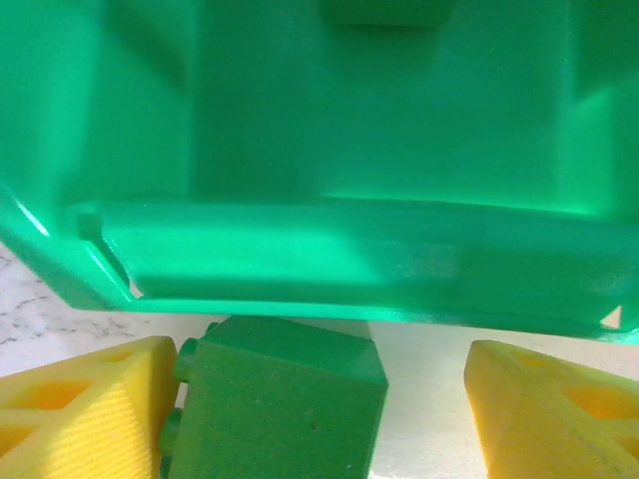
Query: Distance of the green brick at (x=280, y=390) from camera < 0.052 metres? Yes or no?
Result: No
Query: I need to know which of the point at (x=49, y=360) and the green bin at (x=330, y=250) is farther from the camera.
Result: The point at (x=49, y=360)
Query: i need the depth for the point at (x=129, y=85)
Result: 0.078 metres
